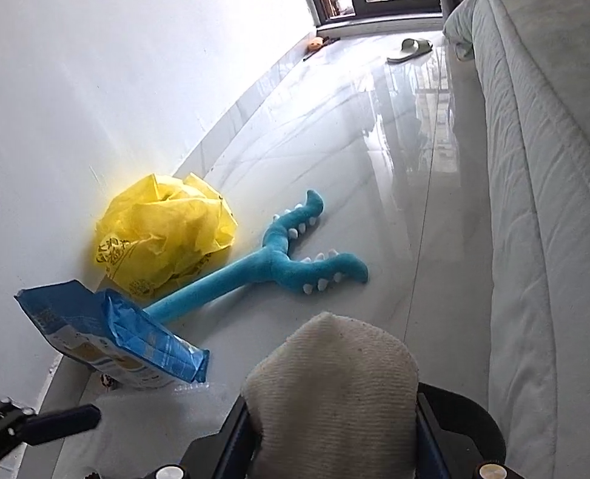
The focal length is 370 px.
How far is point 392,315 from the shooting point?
613mm

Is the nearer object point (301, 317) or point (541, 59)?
point (541, 59)

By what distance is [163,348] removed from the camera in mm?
572

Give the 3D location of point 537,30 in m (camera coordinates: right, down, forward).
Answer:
(0.262, -0.258, 0.311)

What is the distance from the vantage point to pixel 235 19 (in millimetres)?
1290

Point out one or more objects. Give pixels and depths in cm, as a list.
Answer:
- balled-up white sock (332,431): 9.4 cm

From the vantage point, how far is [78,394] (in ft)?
2.38

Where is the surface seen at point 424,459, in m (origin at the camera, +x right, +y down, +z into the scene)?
(0.033, 0.056, 0.080)

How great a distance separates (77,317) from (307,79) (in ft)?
4.48

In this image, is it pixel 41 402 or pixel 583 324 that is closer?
pixel 583 324

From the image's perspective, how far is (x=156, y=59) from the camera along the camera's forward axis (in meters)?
0.97

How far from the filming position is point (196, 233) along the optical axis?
80.0 cm

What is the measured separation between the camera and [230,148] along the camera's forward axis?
126.6cm

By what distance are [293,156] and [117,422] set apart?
0.83 m

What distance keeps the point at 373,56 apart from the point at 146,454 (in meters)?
1.65

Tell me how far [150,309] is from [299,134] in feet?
2.35

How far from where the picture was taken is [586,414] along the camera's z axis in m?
0.10

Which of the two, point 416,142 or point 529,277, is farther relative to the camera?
point 416,142
